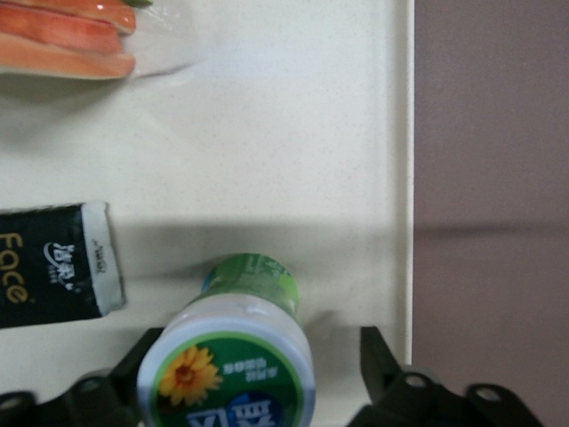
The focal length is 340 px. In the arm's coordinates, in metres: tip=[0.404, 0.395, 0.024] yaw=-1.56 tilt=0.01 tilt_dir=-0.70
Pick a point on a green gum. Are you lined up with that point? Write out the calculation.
Green gum: at (234, 355)
Spot straight below the gripper: (267, 331)
Offset right in the picture ≈ -0.006 m
Offset up in the picture ≈ 0.017 m, ignoring height (the point only appears below the landing spot because of the viewpoint)
Picture right, in the arm's axes = (cos(yaw), sin(yaw)) = (cos(-1.56), sin(-1.56)) = (0.011, -1.000)
Picture up, in the arm's axes = (-sin(yaw), cos(yaw)) = (1.000, 0.011)
Move = offset right * picture right + offset up * picture up = -0.006 * (0.011, -1.000) + 0.017 * (1.000, 0.011) = (0.017, 0.006) m
Target = tip + move = (0.404, 0.395) + (0.017, 0.006) = (0.421, 0.401) m
Distance to move = sqrt(0.017^2 + 0.006^2) = 0.018 m
Lined up (within 0.02 m)? 0.018 < 0.02, so yes
